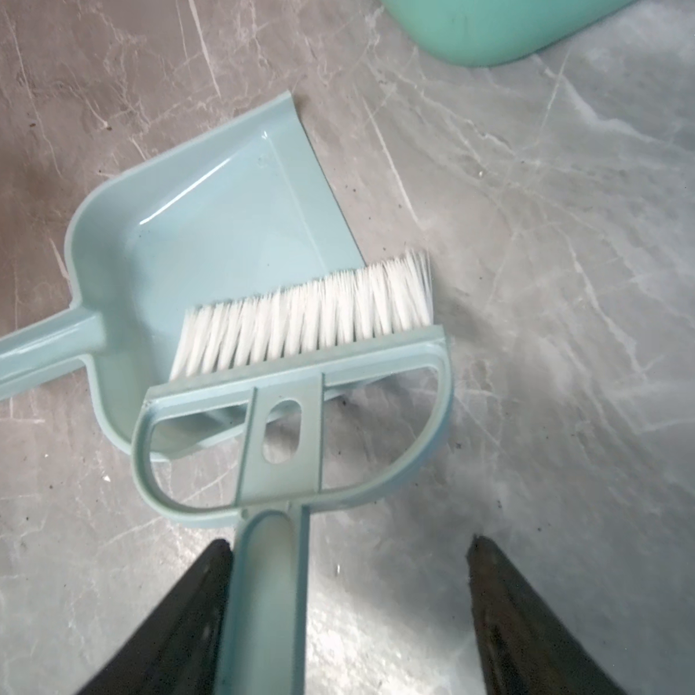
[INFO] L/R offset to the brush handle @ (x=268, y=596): 0.015 m to the left
